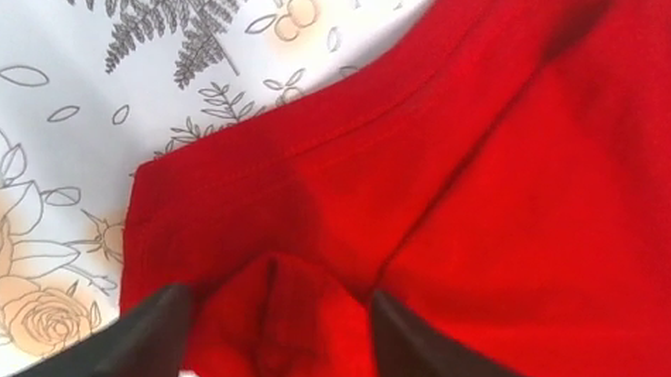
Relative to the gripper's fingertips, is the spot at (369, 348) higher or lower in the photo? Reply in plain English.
The spot at (369, 348) is lower in the photo.

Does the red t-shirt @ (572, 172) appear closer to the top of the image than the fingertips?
Yes.

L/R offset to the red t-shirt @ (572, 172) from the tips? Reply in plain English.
Compared with the fingertips, the red t-shirt @ (572, 172) sits off to the side by 9.9 cm to the right.

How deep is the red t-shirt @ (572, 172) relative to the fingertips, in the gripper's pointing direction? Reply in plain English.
The along-axis distance from the fingertips to the red t-shirt @ (572, 172) works out to 5.1 cm.

